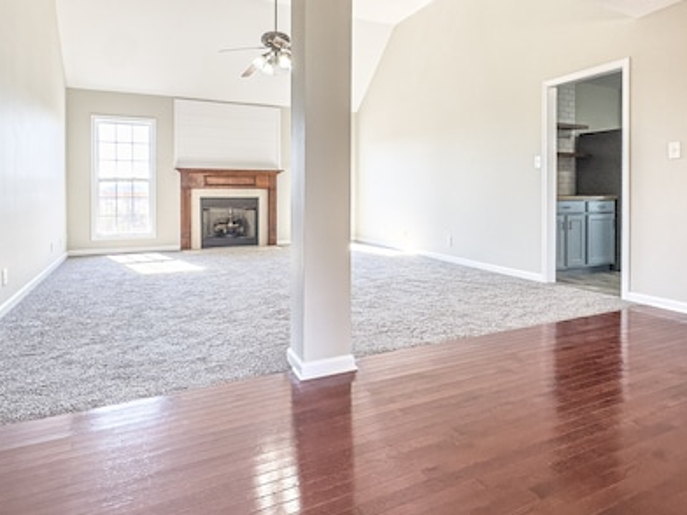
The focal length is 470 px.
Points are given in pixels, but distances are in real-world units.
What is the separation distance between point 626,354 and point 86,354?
10.4 feet

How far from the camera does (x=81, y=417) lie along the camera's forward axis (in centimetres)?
219

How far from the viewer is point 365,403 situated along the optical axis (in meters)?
2.27

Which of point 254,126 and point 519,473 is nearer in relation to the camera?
point 519,473

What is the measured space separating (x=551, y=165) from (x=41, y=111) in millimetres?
5367

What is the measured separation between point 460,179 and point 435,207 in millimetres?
655

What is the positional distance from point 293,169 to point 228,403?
3.93 feet

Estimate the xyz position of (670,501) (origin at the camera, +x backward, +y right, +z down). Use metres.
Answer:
(-1.51, 1.02, 0.74)

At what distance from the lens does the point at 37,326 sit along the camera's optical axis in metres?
3.52

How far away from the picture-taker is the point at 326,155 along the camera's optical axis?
2464mm

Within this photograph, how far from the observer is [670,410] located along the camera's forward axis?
6.87ft

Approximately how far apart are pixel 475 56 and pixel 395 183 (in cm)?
249

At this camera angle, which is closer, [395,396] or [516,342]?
[395,396]

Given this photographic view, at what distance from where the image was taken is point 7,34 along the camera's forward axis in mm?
3706

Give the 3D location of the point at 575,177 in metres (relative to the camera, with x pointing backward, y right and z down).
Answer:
(-5.98, 3.08, -1.07)

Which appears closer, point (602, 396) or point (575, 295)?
point (602, 396)

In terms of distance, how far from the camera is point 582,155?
19.0 ft

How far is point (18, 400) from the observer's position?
236cm

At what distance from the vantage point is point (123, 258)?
22.9ft

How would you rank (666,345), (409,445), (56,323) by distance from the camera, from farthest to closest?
(56,323), (666,345), (409,445)

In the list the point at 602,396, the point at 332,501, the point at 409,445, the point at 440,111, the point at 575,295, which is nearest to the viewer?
the point at 332,501

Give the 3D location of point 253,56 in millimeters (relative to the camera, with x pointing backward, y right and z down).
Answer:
(-7086, -1381, -3138)

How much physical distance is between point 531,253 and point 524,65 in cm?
201
